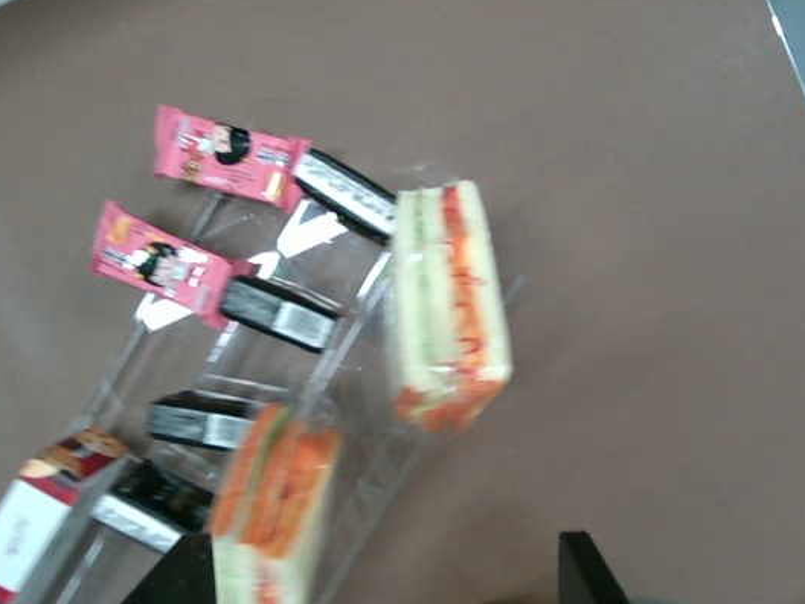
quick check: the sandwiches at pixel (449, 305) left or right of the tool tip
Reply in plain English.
For alignment with the sandwiches at pixel (449, 305), the direction of travel is right.

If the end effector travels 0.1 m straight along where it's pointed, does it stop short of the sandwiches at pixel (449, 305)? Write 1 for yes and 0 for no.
1

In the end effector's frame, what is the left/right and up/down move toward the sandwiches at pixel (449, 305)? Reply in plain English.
In the end effector's frame, pointing the fingers straight at the sandwiches at pixel (449, 305) calls for a shift of 0.019 m right and 0.050 m up.

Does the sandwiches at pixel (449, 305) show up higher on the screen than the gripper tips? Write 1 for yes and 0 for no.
1.

